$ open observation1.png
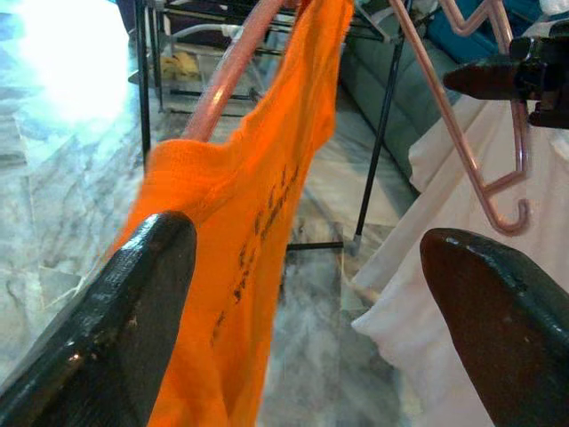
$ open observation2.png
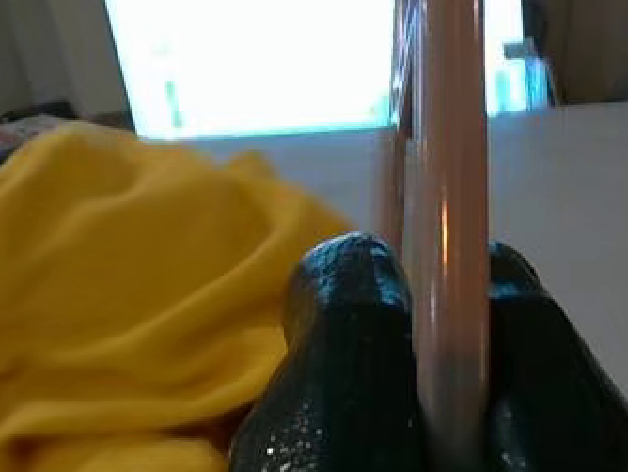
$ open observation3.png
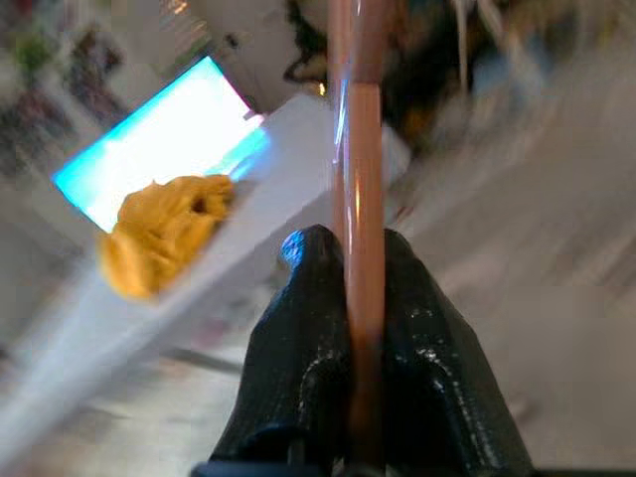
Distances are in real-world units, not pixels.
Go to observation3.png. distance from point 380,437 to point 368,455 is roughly 3 millimetres
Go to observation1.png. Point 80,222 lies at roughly 935 millimetres from the camera.
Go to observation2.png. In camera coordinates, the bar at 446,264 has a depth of 65 millimetres.
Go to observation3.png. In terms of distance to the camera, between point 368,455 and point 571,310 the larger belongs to point 571,310.
